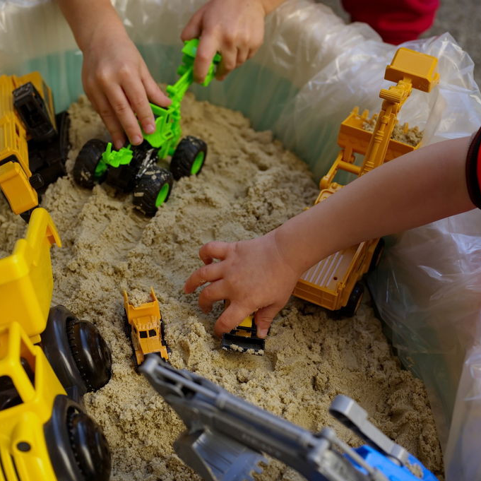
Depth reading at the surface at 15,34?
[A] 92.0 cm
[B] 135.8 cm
A

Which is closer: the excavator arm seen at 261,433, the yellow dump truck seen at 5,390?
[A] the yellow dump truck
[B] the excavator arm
B

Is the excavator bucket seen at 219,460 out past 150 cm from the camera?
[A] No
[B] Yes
A

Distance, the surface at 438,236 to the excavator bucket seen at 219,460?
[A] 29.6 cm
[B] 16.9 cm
A

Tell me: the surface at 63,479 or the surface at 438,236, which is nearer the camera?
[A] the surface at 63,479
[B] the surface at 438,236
A

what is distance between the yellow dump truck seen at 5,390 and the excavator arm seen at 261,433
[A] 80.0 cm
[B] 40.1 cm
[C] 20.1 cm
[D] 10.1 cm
C

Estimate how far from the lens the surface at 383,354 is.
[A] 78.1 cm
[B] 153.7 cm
A

